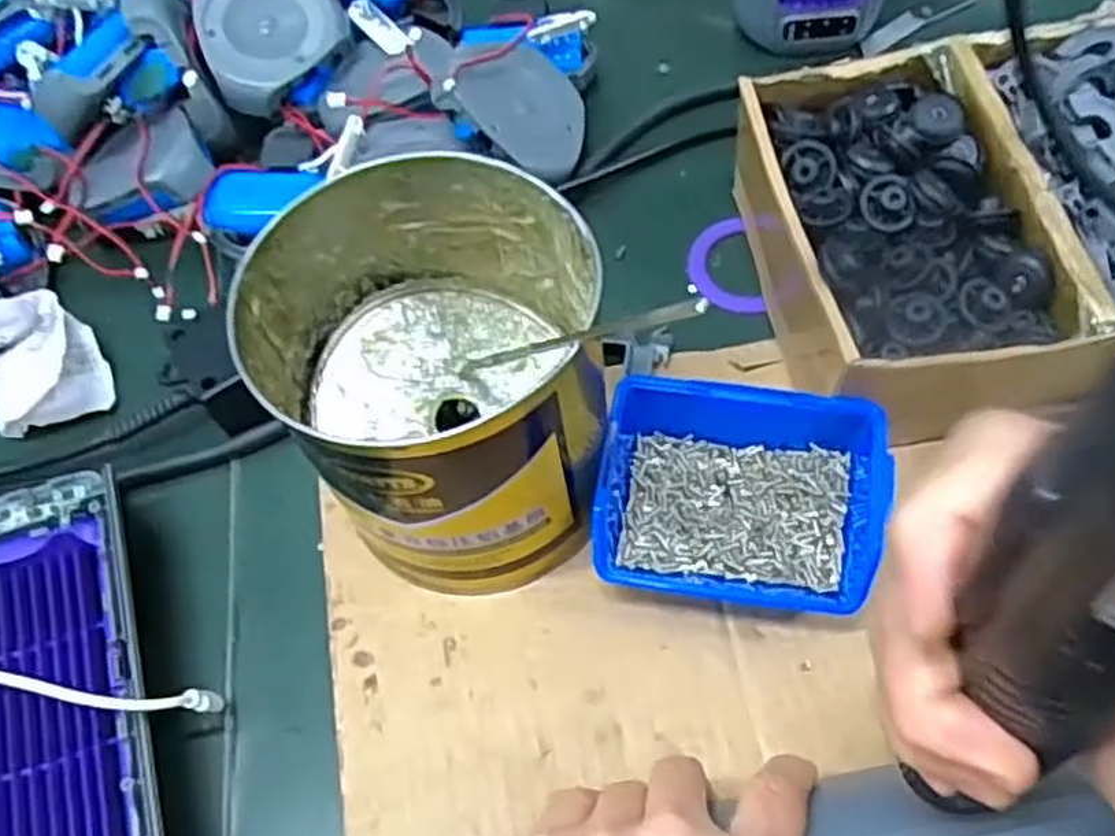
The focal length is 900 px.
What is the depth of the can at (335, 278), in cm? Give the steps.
Edge pixels: (427, 152), (430, 590)
True span ≈ 17.1 cm
Span in pixels = √((430 - 427)² + (590 - 152)²) = 438 px
Distance from the camera = focal length × true span / span in pixels = 900 × 17.1 / 438 = 35.1 cm
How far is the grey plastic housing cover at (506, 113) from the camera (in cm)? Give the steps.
Edge pixels: (457, 49), (578, 163)
True span ≈ 8.5 cm
Span in pixels = √((578 - 457)² + (163 - 49)²) = 166 px
Distance from the camera = focal length × true span / span in pixels = 900 × 8.5 / 166 = 46.1 cm
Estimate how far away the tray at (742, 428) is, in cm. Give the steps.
Edge pixels: (594, 496), (895, 496)
True span ≈ 12.3 cm
Span in pixels = 895 - 594 = 301 px
Distance from the camera = focal length × true span / span in pixels = 900 × 12.3 / 301 = 36.8 cm
